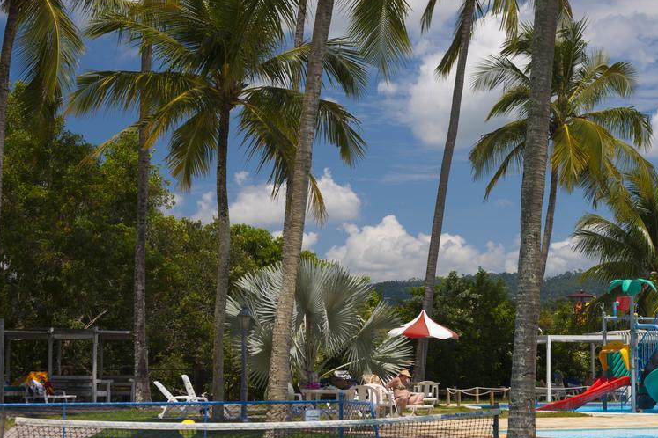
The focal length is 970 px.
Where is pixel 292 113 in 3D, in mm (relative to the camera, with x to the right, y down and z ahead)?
(-803, -2355, 21827)

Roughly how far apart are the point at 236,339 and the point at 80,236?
8.14 metres

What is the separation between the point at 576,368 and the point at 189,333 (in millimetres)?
17307

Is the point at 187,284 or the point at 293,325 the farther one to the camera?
the point at 187,284

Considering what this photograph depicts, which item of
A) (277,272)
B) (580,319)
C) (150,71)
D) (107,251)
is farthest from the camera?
(580,319)

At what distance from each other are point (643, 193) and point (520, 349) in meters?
28.2

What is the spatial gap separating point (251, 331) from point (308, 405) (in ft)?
39.4

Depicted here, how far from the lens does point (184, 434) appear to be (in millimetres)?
11789

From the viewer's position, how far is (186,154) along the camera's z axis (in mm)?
23445

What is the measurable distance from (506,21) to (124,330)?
66.5 feet

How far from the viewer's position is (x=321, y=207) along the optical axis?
24.9m

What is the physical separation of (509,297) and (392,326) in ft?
40.1

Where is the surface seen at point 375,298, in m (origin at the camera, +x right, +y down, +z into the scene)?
(2.10, 3.58, 43.19)

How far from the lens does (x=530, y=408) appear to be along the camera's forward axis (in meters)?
11.8

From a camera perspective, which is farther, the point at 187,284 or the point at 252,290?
the point at 187,284

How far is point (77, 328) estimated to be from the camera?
31.6 m

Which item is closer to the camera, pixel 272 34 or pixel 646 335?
pixel 272 34

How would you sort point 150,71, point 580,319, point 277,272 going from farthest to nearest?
1. point 580,319
2. point 277,272
3. point 150,71

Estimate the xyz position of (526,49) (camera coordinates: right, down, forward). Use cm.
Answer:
(630, -541, 3080)

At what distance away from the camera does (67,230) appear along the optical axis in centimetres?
3074

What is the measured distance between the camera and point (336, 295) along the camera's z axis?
2466 centimetres

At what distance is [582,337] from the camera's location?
1230 inches

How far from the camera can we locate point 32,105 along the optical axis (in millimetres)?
25098
